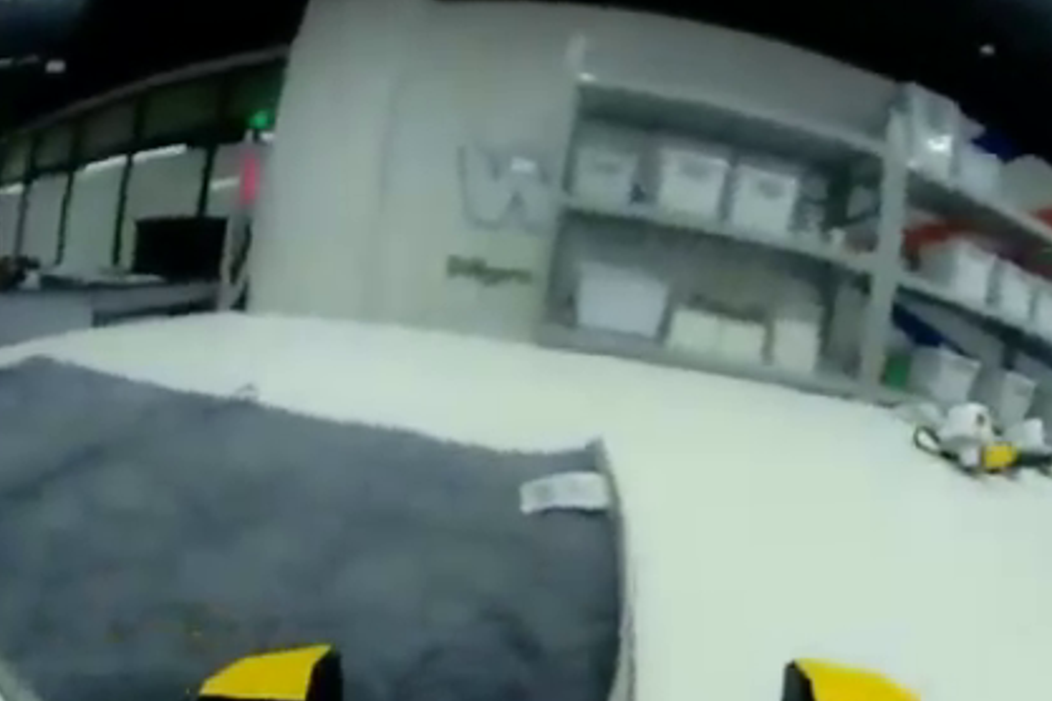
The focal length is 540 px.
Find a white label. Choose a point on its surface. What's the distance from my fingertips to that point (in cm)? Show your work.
Where the fingertips would meet: at (589, 637), depth: about 12.8 cm
White label: at (566, 490), depth: about 32.2 cm
Forward = object depth - fingertip depth = 32.2 - 12.8 = 19.4 cm
Right of the fingertips: about 0.1 cm
Down from the fingertips: about -1.3 cm
Total distance = sqrt(forward^2 + right^2 + down^2) = sqrt(19.4^2 + 0.1^2 + (-1.3)^2) = 19.4 cm
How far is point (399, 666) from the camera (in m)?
0.164
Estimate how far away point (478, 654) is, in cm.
17.8
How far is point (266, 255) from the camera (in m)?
2.894
